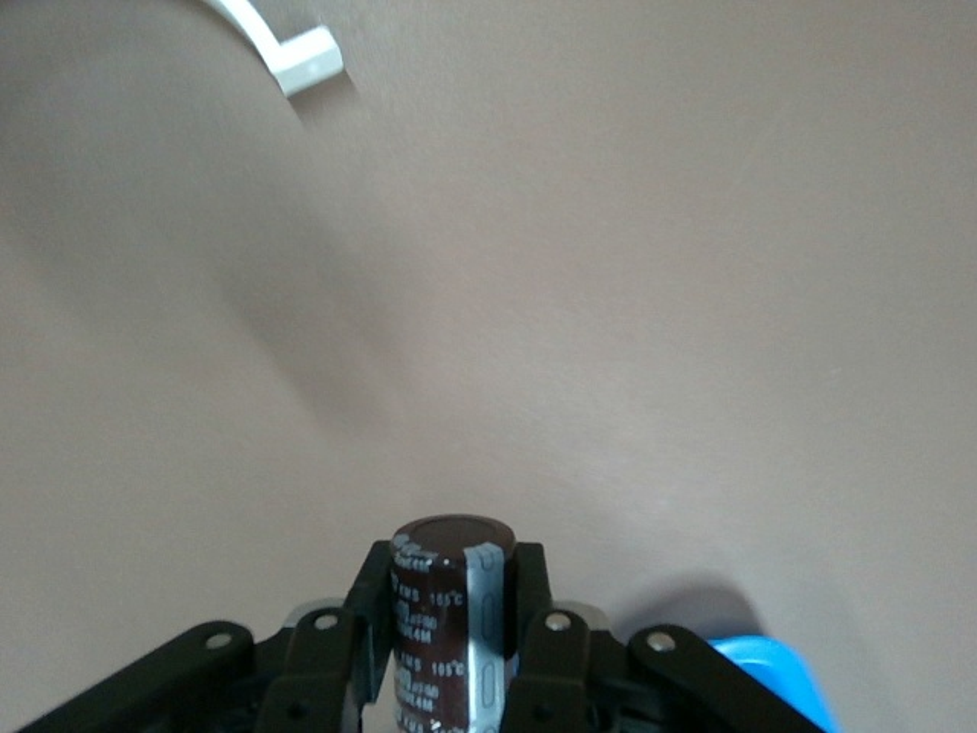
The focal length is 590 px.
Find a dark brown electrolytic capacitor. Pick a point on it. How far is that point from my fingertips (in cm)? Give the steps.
Where the fingertips would meet: pixel (456, 596), depth ≈ 16.4 cm
Dark brown electrolytic capacitor: pixel (434, 611), depth ≈ 12.9 cm
Forward = object depth - fingertip depth = 12.9 - 16.4 = -3.5 cm
Right of the fingertips ≈ -0.3 cm
Down from the fingertips ≈ -1.0 cm
Total distance = sqrt(forward^2 + right^2 + down^2) = sqrt((-3.5)^2 + (-0.3)^2 + (-1.0)^2) = 3.7 cm
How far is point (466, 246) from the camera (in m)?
0.247
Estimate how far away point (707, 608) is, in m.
0.301
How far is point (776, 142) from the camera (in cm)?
25.3
